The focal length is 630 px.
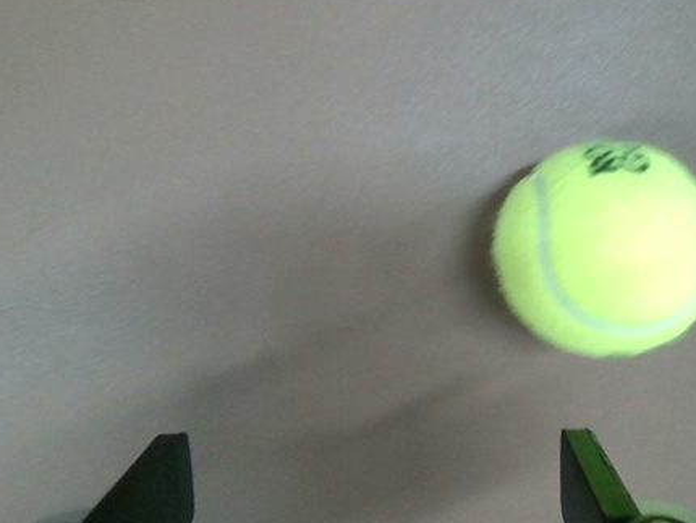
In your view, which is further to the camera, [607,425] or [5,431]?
[5,431]

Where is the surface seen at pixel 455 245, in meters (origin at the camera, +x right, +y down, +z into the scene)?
(0.039, -0.006, 0.225)

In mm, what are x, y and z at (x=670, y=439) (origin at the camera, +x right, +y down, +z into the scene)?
(120, 67, 226)

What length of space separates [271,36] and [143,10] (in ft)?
0.15

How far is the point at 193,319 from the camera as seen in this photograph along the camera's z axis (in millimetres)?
240

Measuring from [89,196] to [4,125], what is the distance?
0.132ft

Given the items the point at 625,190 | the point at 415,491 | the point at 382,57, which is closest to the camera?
the point at 625,190

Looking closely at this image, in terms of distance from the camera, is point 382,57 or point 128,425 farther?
point 128,425

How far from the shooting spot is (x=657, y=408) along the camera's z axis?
225 millimetres

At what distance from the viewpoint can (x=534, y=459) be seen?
0.764 feet

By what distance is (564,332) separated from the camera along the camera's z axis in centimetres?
18.1

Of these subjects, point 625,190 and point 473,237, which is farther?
point 473,237

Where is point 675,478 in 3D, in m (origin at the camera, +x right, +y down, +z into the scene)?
(0.123, 0.082, 0.228)

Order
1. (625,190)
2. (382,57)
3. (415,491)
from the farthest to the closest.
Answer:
(415,491) > (382,57) > (625,190)

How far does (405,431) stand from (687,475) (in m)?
0.11

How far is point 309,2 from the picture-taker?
0.22 metres

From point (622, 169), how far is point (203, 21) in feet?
0.50

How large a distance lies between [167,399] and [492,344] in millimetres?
122

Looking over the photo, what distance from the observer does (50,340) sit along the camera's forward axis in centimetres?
24.7

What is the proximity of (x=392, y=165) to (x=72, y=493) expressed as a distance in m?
0.17

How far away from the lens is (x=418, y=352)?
232 mm

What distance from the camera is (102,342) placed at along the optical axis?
0.24 m

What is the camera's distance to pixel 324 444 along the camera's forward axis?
241mm
